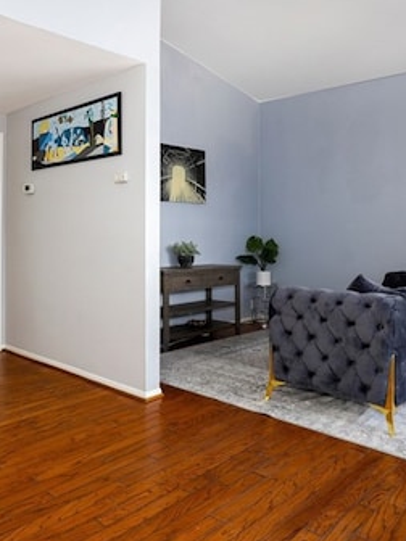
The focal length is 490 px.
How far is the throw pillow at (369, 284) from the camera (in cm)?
337.7
